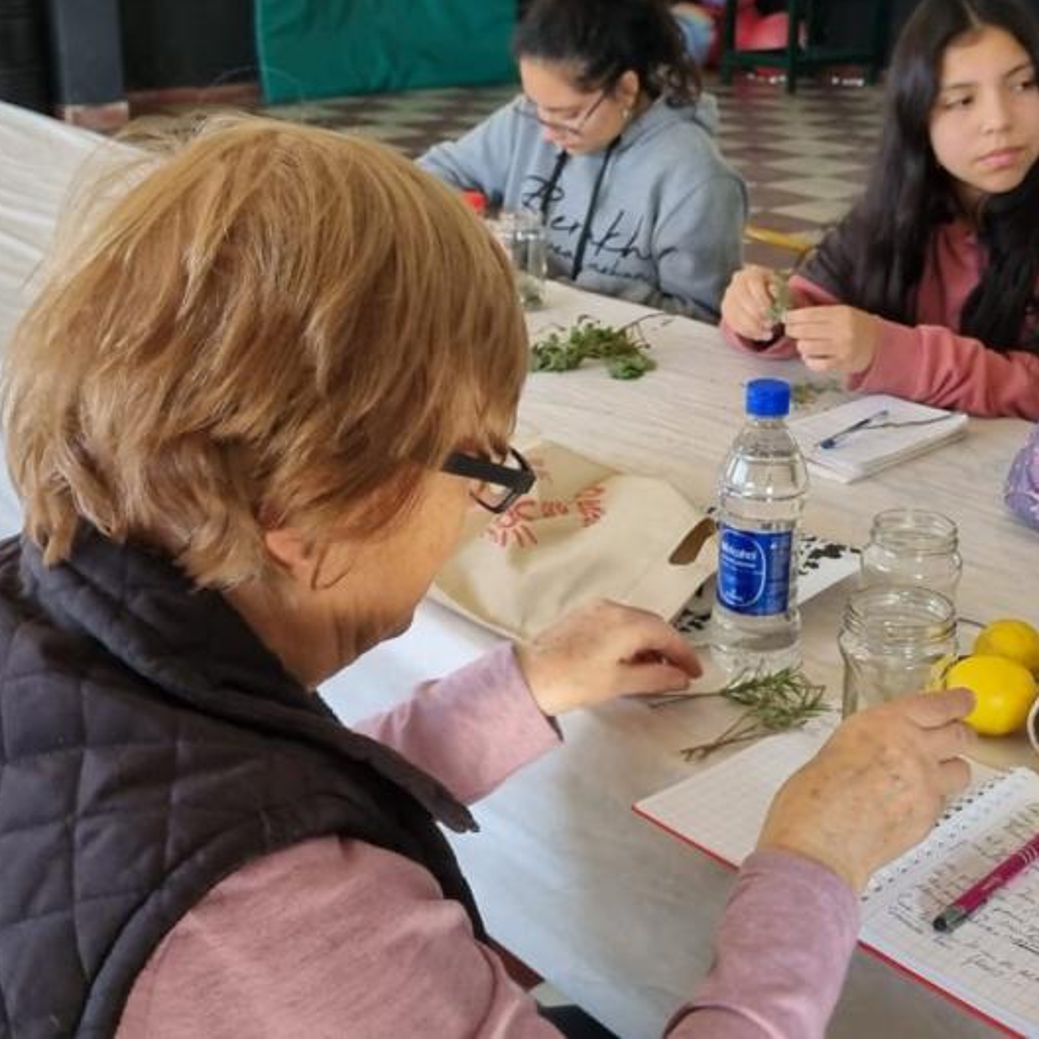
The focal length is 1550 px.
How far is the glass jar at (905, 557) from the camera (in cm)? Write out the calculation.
Edges: (861, 558), (962, 558)
Real size ≈ 9.4 cm
Apparent size = 962 - 861 = 101 px
Depth = focal length · real size / apparent size = 1550 · 9.4 / 101 = 144.3 cm
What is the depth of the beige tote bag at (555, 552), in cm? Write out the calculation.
Edges: (629, 471), (517, 641)
Real size ≈ 19.0 cm
Apparent size = √((629 - 517)² + (641 - 471)²) = 204 px
Depth = focal length · real size / apparent size = 1550 · 19.0 / 204 = 144.4 cm
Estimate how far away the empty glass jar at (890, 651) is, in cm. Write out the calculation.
Edges: (895, 586), (895, 699)
Real size ≈ 9.1 cm
Apparent size = 699 - 586 = 113 px
Depth = focal length · real size / apparent size = 1550 · 9.1 / 113 = 124.8 cm
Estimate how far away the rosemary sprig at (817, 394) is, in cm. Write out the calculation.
Edges: (791, 395), (843, 390)
Real size ≈ 7.0 cm
Apparent size = √((843 - 791)² + (395 - 390)²) = 52 px
Depth = focal length · real size / apparent size = 1550 · 7.0 / 52 = 208.7 cm
